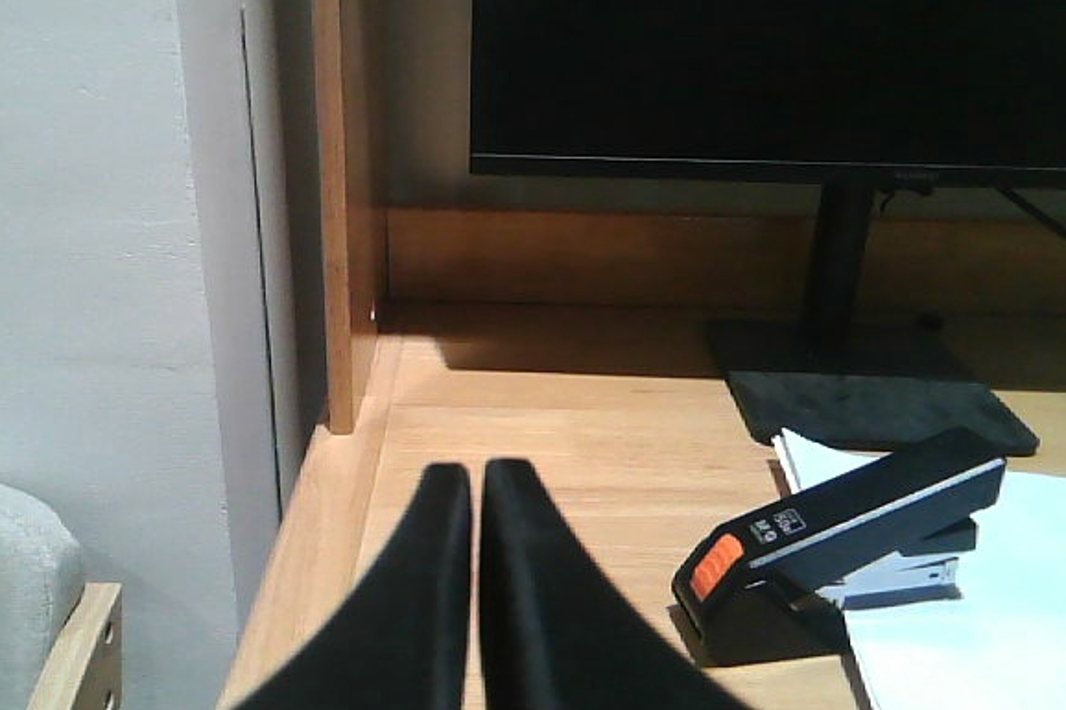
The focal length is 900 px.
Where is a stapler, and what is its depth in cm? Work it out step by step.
Position in the image: (878, 533)
Edge pixels: (693, 624), (995, 500)
Span in pixels = √((995 - 693)² + (624 - 500)²) = 326 px
True span ≈ 14.2 cm
Depth = focal length × true span / span in pixels = 900 × 14.2 / 326 = 39.2 cm
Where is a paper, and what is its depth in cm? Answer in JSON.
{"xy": [972, 677], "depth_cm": 38.1}
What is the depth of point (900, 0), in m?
0.501
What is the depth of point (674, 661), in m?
0.073
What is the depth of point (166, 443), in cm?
55.3
